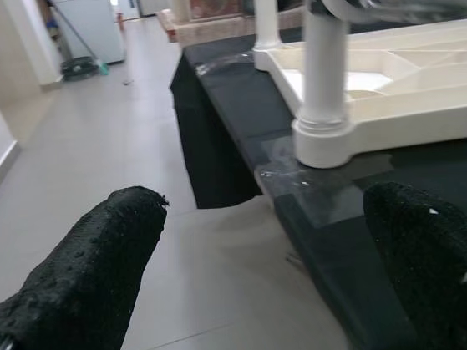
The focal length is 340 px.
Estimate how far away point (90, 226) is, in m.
0.074
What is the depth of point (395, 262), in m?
0.085
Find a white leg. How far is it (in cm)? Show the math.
Position in the image: (268, 38)
Opposite edges: (256, 19), (277, 18)
Apparent size = sqrt((277 - 256)^2 + (19 - 18)^2) = 21 px
Physical size ≈ 3.5 cm
Distance = focal length * physical size / apparent size = 340 * 3.5 / 21 = 56.7 cm
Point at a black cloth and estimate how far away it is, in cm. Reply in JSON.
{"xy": [68, 318], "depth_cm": 5.9}
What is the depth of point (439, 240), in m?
0.071
